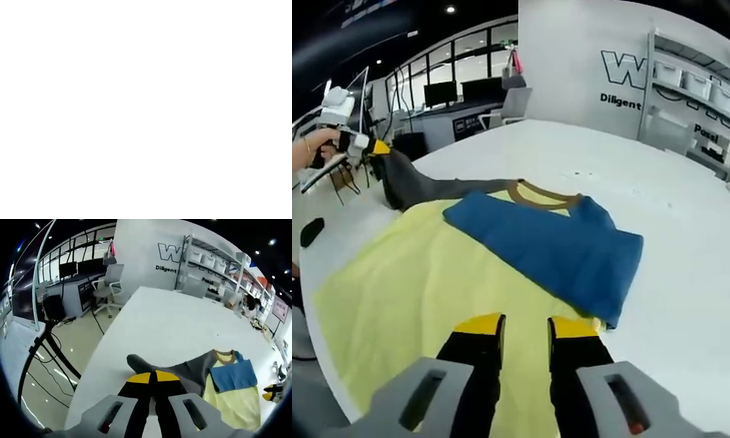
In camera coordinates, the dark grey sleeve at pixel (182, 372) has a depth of 0.23 m.
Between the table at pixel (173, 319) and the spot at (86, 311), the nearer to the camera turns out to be the table at pixel (173, 319).
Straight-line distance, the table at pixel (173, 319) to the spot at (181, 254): 2.34 m.
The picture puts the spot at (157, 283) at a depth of 2.29 m.
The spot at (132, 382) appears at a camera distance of 0.08 m.
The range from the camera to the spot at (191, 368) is 0.23 m.
